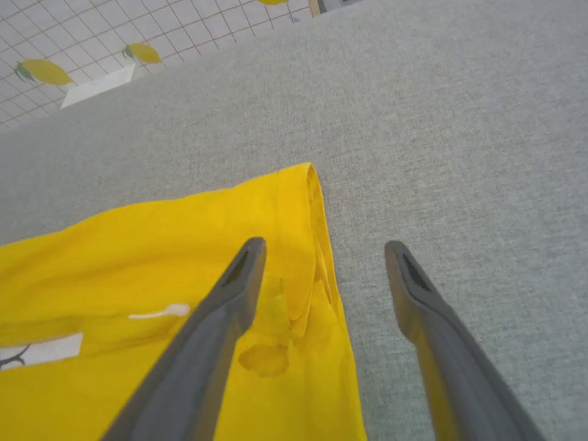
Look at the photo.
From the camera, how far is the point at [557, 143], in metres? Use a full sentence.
Looking through the camera, the point at [557, 143] is about 0.138 metres away.
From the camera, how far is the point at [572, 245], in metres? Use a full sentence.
Looking through the camera, the point at [572, 245] is about 0.117 metres away.
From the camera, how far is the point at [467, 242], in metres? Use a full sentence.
Looking through the camera, the point at [467, 242] is about 0.129 metres away.
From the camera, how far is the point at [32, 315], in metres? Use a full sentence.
Looking through the camera, the point at [32, 315] is about 0.175 metres away.
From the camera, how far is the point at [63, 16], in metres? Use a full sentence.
Looking through the camera, the point at [63, 16] is about 0.666 metres away.
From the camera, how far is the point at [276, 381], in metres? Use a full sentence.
Looking through the camera, the point at [276, 381] is about 0.126 metres away.
